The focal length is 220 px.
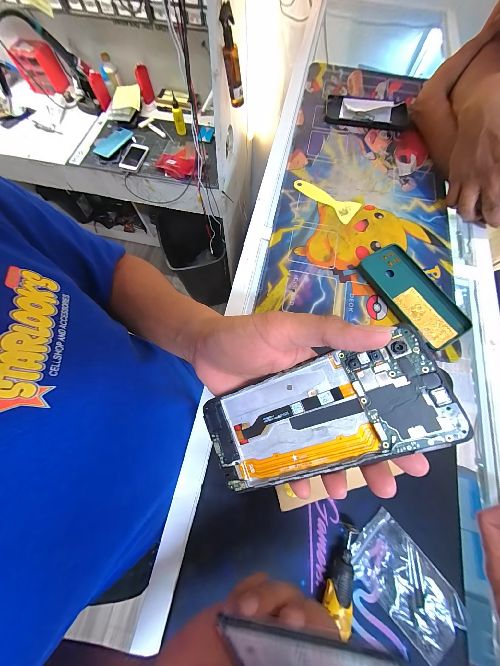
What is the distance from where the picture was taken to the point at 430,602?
21.6cm

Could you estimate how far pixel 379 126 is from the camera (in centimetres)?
43.9

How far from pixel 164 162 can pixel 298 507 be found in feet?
3.458

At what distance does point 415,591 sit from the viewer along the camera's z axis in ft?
0.724

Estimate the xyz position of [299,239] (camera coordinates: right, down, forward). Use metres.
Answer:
(0.084, -0.159, 0.367)

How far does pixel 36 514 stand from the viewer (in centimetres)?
12.3

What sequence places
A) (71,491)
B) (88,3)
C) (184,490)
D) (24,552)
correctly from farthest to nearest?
(88,3)
(184,490)
(71,491)
(24,552)

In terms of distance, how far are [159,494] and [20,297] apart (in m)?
0.213

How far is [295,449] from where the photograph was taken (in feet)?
0.511

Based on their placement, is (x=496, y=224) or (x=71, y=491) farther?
(x=496, y=224)

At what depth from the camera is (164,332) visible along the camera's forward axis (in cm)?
22.2

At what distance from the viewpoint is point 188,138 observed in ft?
2.847

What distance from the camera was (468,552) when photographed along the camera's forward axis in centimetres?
36.1

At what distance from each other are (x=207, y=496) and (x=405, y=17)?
1.138 m

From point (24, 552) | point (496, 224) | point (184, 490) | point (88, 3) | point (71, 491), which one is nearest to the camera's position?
point (24, 552)

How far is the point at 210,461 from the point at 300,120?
666mm

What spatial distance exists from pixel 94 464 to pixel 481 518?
0.385 metres

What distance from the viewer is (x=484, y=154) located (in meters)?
0.313

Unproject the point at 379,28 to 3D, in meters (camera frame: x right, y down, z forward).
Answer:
(0.354, -0.834, 0.592)

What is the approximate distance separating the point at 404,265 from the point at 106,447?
0.438 meters

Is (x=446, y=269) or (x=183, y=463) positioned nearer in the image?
(x=183, y=463)

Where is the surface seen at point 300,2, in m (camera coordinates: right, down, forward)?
(0.151, -0.993, 0.648)

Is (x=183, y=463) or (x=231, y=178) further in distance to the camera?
(x=231, y=178)
